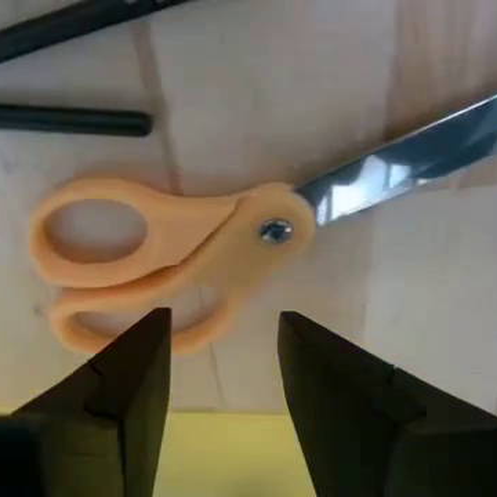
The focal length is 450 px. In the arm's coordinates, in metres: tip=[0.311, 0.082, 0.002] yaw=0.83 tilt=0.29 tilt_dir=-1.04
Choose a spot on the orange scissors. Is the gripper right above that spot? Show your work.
Orange scissors: pixel (198, 256)
Where the gripper would land: (228, 297)
Offset right in the picture ≈ -0.009 m
Offset up in the picture ≈ 0.015 m
Picture right, in the arm's axes = (cos(yaw), sin(yaw)) = (cos(0.83), sin(0.83)) = (0.675, 0.738)
Picture up, in the arm's axes = (-sin(yaw), cos(yaw)) = (-0.738, 0.675)
Move = offset right × picture right + offset up × picture up = -0.009 × (0.675, 0.738) + 0.015 × (-0.738, 0.675) = (-0.017, 0.003) m
Goal = tip + move = (0.311, 0.082) + (-0.017, 0.003) = (0.294, 0.085) m
Length of the move = √((-0.017)² + 0.003²) = 0.017 m
Lined up (within 0.02 m)? 0.017 < 0.02, so yes
